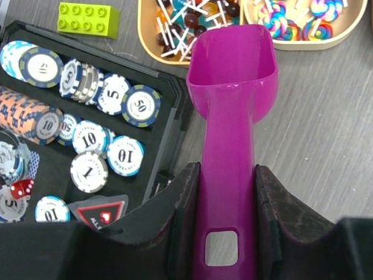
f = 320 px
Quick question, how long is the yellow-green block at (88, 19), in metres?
0.068 metres
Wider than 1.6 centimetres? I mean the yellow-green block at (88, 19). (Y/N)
Y
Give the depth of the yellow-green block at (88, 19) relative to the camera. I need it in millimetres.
345 millimetres
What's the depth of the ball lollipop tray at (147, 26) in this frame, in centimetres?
31.1 centimetres
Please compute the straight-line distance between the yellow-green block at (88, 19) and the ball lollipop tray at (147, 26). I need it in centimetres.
8.2 centimetres
